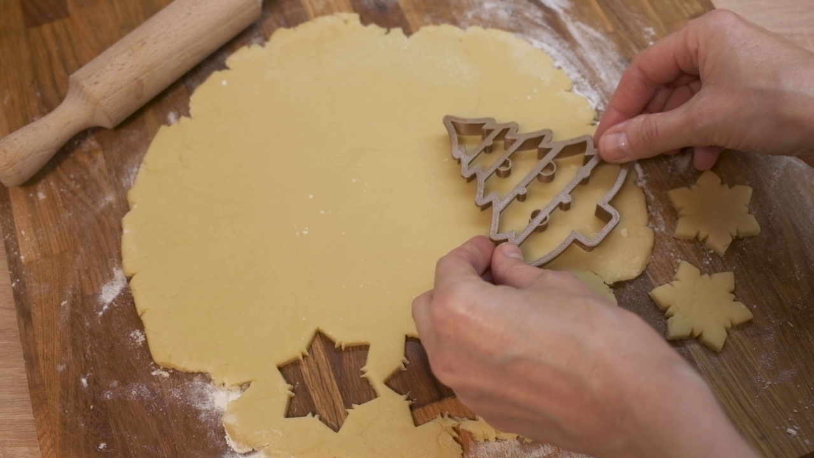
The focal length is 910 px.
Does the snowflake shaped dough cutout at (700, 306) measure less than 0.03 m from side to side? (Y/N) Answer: N
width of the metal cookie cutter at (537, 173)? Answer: 0.071 m
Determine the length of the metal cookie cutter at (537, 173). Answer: 0.116 m
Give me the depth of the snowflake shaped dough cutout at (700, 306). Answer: 0.505 m
